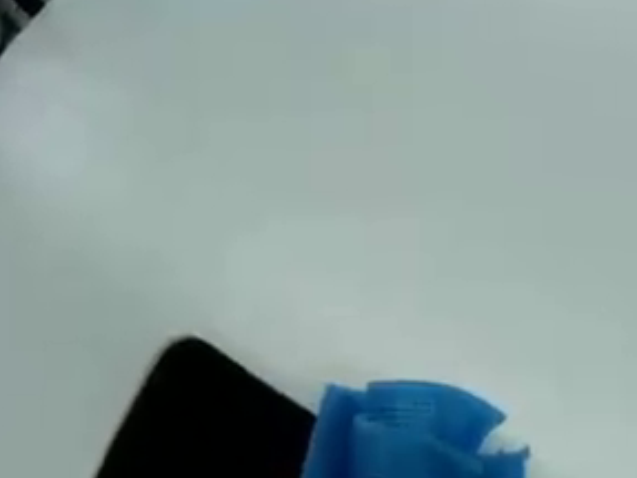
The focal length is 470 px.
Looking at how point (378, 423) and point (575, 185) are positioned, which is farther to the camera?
point (575, 185)

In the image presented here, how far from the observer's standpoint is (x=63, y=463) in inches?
6.62

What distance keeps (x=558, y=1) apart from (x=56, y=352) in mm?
305

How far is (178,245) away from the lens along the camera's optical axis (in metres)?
0.20

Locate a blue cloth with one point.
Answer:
(402, 461)

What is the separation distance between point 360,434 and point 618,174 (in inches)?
5.20

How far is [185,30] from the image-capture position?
28.9 cm

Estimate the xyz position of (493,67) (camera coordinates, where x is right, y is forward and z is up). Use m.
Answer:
(0.074, 0.188, 0.079)

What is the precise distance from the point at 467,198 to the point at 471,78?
0.06m

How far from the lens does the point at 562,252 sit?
141 mm

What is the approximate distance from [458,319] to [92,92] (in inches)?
11.47

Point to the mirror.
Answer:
[198, 461]

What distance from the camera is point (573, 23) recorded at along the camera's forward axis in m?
0.19

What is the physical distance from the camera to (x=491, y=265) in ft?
0.48

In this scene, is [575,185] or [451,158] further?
[451,158]

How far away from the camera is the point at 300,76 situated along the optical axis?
0.22m

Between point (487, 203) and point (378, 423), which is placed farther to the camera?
point (487, 203)

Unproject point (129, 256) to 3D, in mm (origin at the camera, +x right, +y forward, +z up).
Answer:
(-87, 204, -5)

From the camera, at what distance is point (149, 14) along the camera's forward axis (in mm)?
328
